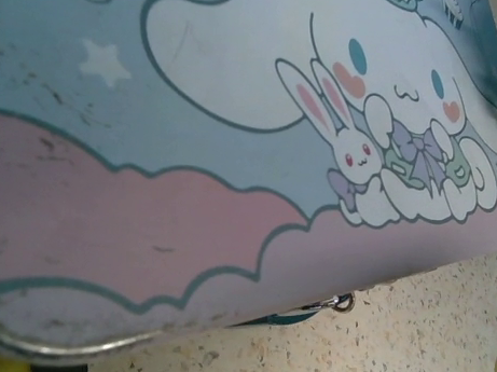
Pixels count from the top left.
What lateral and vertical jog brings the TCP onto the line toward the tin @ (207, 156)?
Left by 11 mm, then up by 52 mm.
